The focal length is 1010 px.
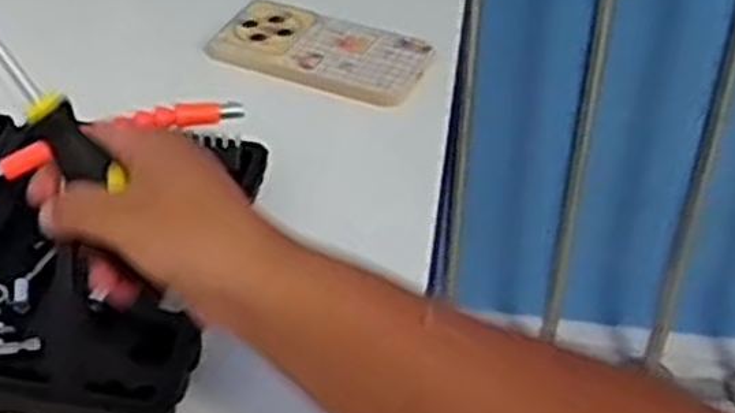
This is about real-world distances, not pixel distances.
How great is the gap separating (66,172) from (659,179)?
103.6 centimetres

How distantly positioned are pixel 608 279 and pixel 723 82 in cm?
28.9

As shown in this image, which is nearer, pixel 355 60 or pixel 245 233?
pixel 245 233

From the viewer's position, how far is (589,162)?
131.0 centimetres

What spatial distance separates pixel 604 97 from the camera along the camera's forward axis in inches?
50.06

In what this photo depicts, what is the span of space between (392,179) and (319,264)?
1.460ft

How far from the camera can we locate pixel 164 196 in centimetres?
41.5

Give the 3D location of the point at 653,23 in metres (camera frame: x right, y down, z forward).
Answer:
(0.341, -0.221, 1.261)

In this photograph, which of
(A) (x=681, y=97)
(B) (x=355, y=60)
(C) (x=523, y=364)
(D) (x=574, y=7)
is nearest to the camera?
(C) (x=523, y=364)

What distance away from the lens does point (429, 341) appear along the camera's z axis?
0.40 metres

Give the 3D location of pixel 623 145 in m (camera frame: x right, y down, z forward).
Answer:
(0.315, -0.078, 1.314)

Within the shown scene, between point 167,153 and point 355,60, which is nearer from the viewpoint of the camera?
point 167,153

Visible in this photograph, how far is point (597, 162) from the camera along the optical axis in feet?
4.30

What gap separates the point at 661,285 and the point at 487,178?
0.974 feet

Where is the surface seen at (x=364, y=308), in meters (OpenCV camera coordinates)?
(-0.002, 0.039, 0.405)

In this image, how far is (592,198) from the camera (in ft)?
4.37

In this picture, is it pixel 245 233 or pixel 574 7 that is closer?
pixel 245 233

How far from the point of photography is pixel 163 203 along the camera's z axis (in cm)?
41.4

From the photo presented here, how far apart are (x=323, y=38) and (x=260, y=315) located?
387 millimetres

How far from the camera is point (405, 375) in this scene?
40.8cm

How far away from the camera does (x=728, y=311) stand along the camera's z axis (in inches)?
54.65

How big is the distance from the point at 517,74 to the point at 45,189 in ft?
2.67

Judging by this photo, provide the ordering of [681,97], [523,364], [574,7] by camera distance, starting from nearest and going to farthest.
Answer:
[523,364], [574,7], [681,97]
